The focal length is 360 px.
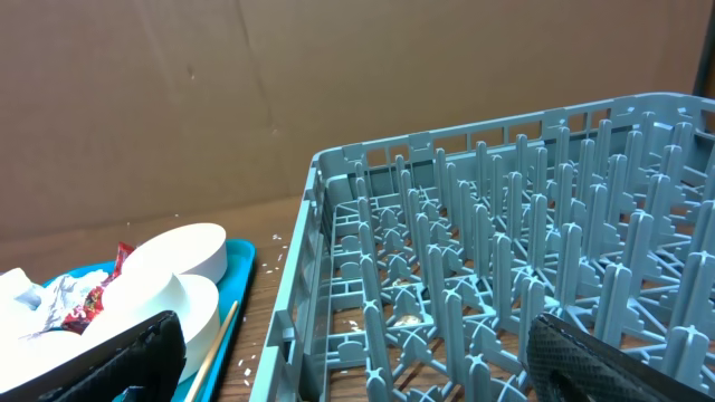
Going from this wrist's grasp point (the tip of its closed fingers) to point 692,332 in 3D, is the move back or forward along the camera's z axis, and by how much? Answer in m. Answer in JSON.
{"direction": "forward", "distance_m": 0.105}

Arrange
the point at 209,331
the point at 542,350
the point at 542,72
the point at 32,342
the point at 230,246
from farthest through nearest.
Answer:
the point at 542,72 → the point at 230,246 → the point at 32,342 → the point at 209,331 → the point at 542,350

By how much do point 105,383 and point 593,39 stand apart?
26.11 inches

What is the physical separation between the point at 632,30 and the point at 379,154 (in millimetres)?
409

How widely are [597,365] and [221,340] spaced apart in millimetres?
329

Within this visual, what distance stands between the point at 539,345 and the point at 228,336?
31.1 cm

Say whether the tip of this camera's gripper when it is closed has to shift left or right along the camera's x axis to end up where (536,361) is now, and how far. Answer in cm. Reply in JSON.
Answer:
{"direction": "right", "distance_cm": 4.6}

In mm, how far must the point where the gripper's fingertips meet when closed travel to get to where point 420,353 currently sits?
223

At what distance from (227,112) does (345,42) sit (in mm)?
217

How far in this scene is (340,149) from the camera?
1.659ft

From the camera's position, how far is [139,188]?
644 mm

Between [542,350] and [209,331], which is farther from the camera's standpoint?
[209,331]

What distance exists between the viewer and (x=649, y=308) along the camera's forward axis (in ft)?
0.971

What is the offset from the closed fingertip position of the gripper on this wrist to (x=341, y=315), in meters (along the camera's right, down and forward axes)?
(-0.013, 0.079, 0.262)

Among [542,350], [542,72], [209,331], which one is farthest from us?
[542,72]

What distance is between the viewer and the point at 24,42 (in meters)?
0.540

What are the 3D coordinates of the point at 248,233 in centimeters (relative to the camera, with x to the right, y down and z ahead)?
(-16.0, 5.2, 54.8)

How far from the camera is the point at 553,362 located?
0.272 ft

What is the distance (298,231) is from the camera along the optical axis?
0.315 meters

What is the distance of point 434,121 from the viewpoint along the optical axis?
1.909ft

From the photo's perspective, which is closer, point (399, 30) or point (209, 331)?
point (209, 331)

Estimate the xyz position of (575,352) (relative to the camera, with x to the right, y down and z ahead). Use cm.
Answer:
(4.6, 3.2, 7.5)

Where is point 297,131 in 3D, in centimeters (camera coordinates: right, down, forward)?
(-9.2, -11.2, 59.3)

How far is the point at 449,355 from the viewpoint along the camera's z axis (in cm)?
25.3

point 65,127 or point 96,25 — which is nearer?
point 96,25

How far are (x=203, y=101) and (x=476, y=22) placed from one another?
42.9cm

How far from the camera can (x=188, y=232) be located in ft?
1.543
